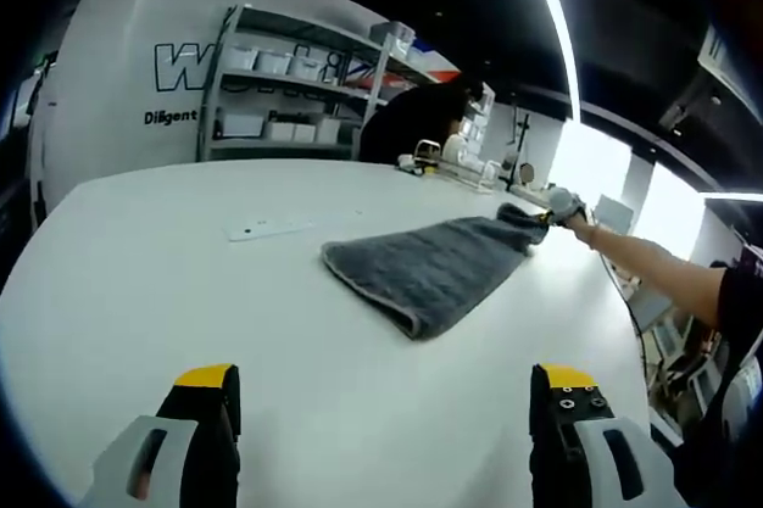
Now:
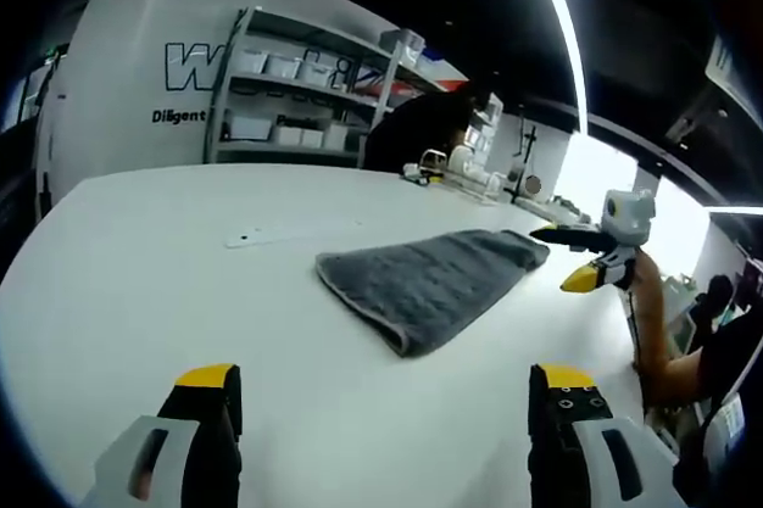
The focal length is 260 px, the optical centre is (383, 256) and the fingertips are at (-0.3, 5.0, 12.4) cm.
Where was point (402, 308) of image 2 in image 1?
[410, 293]
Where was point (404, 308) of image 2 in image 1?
[411, 293]
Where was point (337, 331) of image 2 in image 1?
[343, 319]
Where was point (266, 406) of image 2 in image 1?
[266, 398]
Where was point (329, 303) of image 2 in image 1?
[337, 291]
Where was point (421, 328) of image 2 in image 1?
[429, 311]
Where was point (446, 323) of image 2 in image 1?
[453, 306]
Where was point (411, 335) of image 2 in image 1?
[421, 317]
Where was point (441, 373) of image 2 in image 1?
[448, 358]
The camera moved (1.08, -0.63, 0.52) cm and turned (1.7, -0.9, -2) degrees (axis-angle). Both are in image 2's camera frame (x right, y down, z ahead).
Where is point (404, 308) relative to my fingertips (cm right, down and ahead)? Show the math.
Match in image 1: (411, 293)
Lens distortion: small
With the camera's turn undone = (411, 293) rotated by (-1.7, 0.9, 2) degrees = (414, 302)
Disparity in x = 414 − 404 = 10 px
Pixels from centre = 414 − 383 = 31 px
Depth = (focal length × move right − pixels from centre × move ahead) ÷ disparity = (260 × 1.08 − 31 × 0.52) ÷ 10 = (280.8 − 16.12) ÷ 10 = 264.68 ÷ 10 = 26.5 cm
Right of the camera = (x − centre x) × depth ÷ focal length = (404 − 383) × 26.5 ÷ 260 = 2.1 cm
Down from the camera = (y − centre y) × depth ÷ focal length = (308 − 256) × 26.5 ÷ 260 = 5.3 cm
Offset = (right, down, depth) − fingertips = (2.1, 5.3, 26.5) − (-0.3, 5.0, 12.4) = (2.4, 0.3, 14.1) cm
Would closing now pinch that exact spot? no
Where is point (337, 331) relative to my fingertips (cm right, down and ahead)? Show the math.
Match in image 1: (343, 319)
Lens distortion: too large to triangulate
Depth by eye ≈ 22.9 cm
Right of the camera ≈ -4.3 cm
Down from the camera ≈ 7.0 cm
Offset = (right, down, depth) − fingertips = (-4.3, 7.0, 22.9) − (-0.3, 5.0, 12.4) = (-4.0, 2.0, 10.5) cm
Would closing now pinch that exact spot? no
